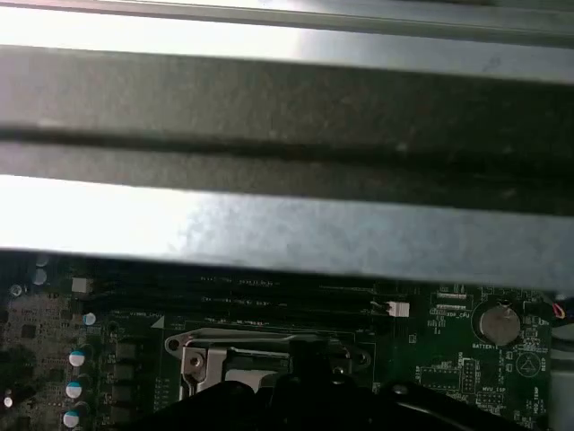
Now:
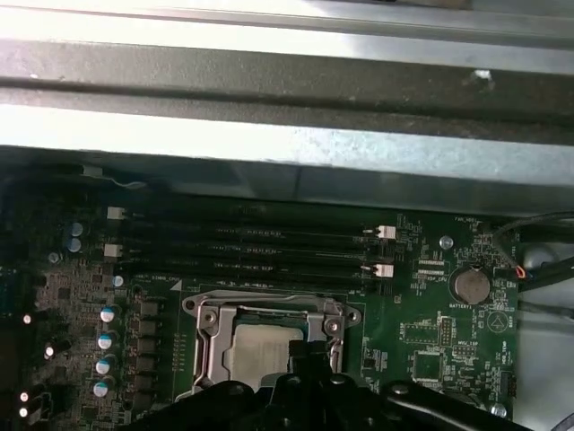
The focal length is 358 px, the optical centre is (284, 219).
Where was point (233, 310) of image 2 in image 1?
[223, 352]
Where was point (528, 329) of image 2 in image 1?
[563, 370]
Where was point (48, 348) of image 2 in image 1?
[7, 399]
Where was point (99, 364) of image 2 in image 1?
[67, 415]
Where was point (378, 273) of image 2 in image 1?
[391, 312]
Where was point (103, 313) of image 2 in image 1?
[72, 357]
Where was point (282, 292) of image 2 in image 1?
[279, 330]
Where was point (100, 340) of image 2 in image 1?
[69, 388]
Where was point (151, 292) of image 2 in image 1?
[128, 330]
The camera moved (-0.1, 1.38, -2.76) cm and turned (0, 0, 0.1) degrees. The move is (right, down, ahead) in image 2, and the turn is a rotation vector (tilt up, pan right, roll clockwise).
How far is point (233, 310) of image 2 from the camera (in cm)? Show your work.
In image 1: (223, 352)
Lens distortion: small
Without the rotation = (223, 352) rotated by (0, 0, -0.1) degrees = (223, 352)
Disparity in y = 352 - 310 = 42 px
Pixels from centre = 352 - 219 = 133 px
Depth = (focal length · move down - pixels from centre · move ahead) / disparity = (358 · 1.38 - 133 · (-2.76)) / 42 = (494.04 - (-367.08)) / 42 = 861.12 / 42 = 20.5 cm
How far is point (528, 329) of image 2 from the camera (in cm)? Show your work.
In image 1: (563, 370)
Lens distortion: small
Without the rotation = (563, 370) rotated by (0, 0, -0.1) degrees = (563, 370)
Disparity in y = 370 - 329 = 41 px
Pixels from centre = 370 - 219 = 151 px
Depth = (focal length · move down - pixels from centre · move ahead) / disparity = (358 · 1.38 - 151 · (-2.76)) / 41 = (494.04 - (-416.76)) / 41 = 910.8 / 41 = 22.2 cm
